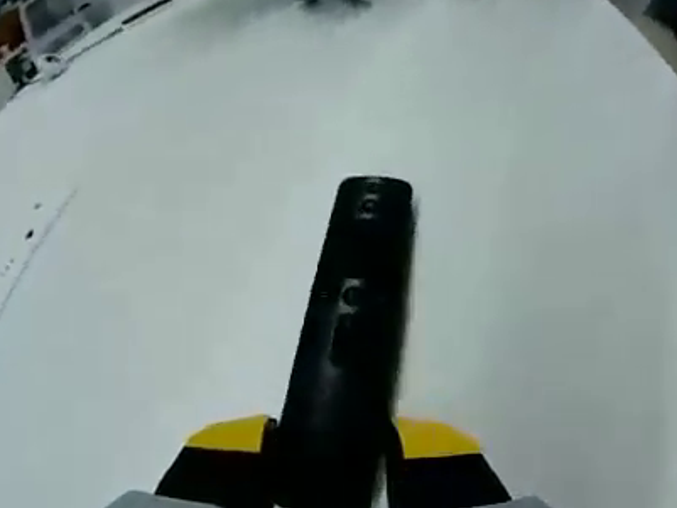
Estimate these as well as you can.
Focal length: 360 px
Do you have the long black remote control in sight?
Yes.
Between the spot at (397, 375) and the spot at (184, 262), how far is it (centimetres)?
Around 12.3 cm.
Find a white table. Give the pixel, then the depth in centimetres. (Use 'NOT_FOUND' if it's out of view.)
(166, 243), 18.9 cm
